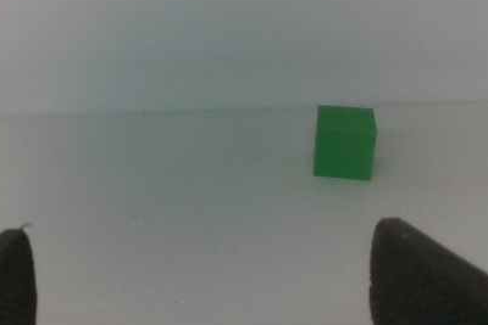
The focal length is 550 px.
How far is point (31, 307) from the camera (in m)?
0.115
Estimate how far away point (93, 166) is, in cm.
54.1
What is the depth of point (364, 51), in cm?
63.8
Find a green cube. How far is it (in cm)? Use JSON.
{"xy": [345, 140], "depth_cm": 49.8}
